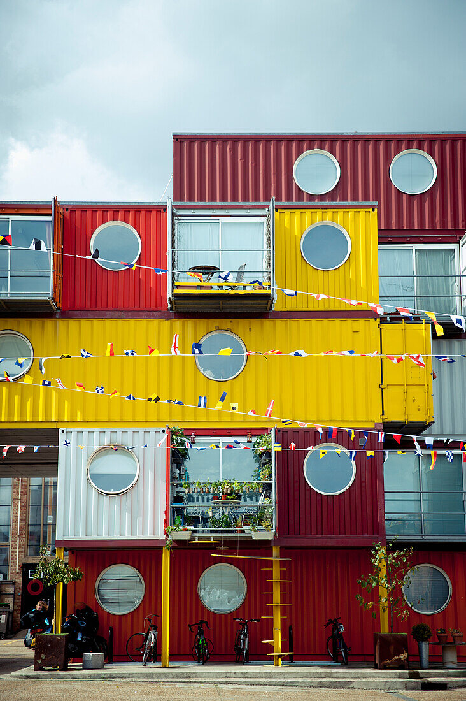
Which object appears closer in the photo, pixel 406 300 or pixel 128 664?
pixel 128 664

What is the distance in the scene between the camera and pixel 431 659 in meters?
20.1

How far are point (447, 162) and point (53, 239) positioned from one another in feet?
38.8

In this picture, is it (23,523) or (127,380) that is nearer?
(127,380)

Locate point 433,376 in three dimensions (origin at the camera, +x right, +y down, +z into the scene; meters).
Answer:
(5.14, 0.68, 21.09)

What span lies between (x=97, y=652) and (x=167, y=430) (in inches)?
209

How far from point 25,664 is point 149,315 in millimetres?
9292

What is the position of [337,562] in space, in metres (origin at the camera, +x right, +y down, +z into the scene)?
(2.59, 5.23, 20.31)

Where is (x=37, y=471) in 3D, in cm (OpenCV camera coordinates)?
(-623, 384, 2617)

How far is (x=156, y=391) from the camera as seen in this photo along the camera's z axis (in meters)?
20.7

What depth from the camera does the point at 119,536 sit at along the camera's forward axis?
19.4 meters

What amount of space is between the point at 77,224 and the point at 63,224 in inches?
14.1

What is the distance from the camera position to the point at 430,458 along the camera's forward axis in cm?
2225

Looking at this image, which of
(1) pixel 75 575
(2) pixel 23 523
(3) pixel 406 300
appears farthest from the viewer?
(2) pixel 23 523

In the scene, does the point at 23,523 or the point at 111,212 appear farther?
the point at 23,523

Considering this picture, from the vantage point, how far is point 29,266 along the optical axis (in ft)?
67.6

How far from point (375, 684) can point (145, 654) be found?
5383 millimetres

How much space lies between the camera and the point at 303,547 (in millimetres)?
19781

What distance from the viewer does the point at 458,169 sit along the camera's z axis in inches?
956

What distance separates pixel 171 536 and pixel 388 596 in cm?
512

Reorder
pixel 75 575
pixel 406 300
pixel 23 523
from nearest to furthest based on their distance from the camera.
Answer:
pixel 75 575 < pixel 406 300 < pixel 23 523

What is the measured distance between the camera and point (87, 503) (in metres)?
19.6

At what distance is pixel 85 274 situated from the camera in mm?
21203
